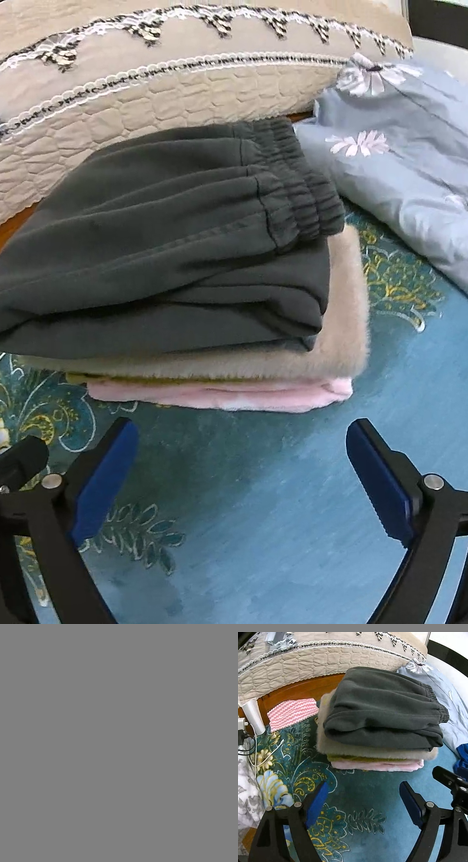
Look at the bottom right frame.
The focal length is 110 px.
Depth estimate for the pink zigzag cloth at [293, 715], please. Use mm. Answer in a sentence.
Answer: The z-distance from the camera to the pink zigzag cloth at [293, 715] is 387 mm.
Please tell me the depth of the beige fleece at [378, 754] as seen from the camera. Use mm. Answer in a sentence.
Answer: Relative to the camera, the beige fleece at [378, 754] sits at a depth of 215 mm.
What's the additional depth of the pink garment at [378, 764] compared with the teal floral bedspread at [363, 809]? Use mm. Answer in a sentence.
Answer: In this image, the pink garment at [378, 764] is behind the teal floral bedspread at [363, 809] by roughly 65 mm.
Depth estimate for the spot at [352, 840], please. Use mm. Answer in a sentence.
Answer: From the lens, the spot at [352, 840] is about 181 mm away.
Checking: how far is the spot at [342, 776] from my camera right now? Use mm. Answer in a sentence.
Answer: The distance from the camera to the spot at [342, 776] is 288 mm.
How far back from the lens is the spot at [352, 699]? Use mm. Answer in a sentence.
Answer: The range from the camera to the spot at [352, 699] is 135 mm.
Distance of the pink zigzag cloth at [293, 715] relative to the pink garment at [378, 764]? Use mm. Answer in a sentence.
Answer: The vector from the pink garment at [378, 764] to the pink zigzag cloth at [293, 715] has a length of 378 mm.
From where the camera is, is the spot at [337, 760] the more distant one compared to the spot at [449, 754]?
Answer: No.
